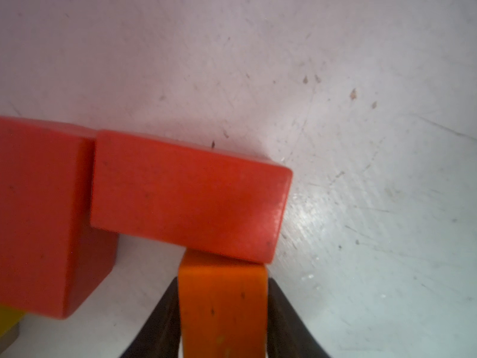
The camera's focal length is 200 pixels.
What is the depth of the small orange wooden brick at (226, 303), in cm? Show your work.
Physical span ~ 2.9 cm
Endpoints: (179, 303), (267, 303)
Span in the image = 267 - 179 = 88 px
Distance = focal length * physical span / span in the image = 200 * 2.9 / 88 = 6.6 cm
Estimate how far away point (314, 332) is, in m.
0.098
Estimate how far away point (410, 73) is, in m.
0.077
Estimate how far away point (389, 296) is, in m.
0.093
